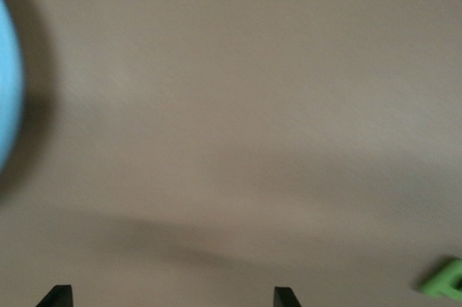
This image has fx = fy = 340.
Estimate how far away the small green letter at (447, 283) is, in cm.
21.9
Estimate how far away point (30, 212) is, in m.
0.24
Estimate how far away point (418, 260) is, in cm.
22.7
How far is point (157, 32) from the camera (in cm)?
21.7
